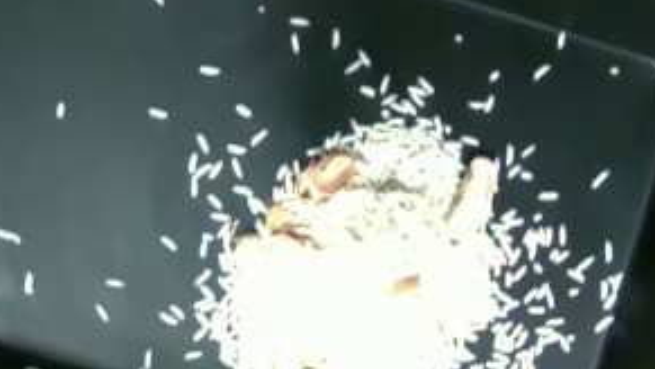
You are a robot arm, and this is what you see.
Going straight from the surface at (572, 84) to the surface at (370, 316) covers 4.2in.
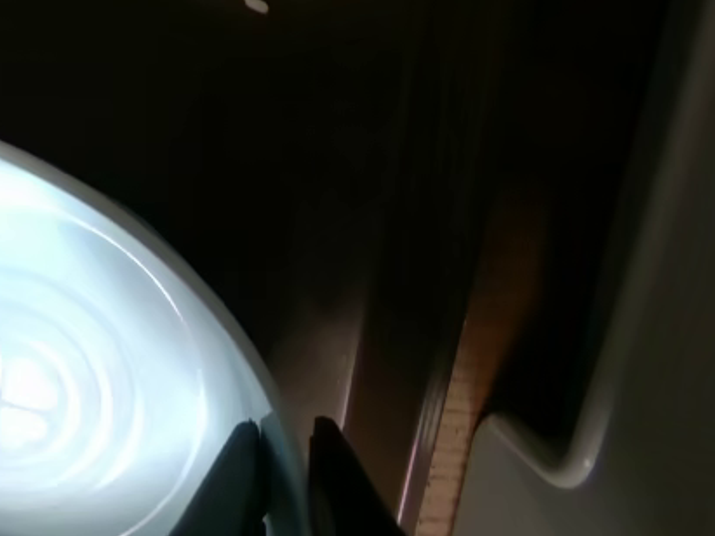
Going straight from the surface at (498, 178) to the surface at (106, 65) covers 3.1in.
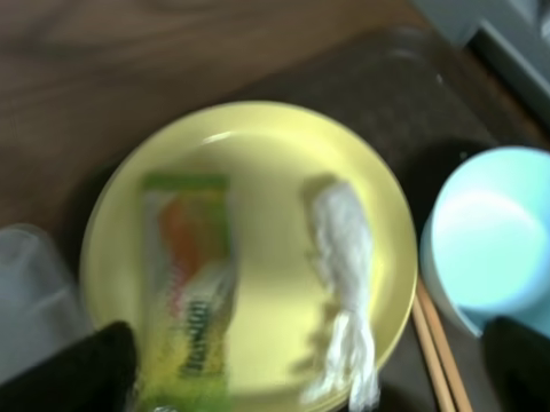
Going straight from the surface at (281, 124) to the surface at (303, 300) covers 4.4in.
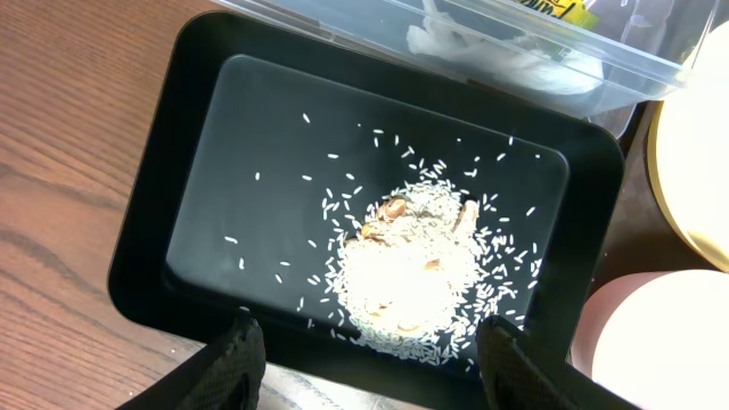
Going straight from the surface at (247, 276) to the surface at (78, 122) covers 6.2in.
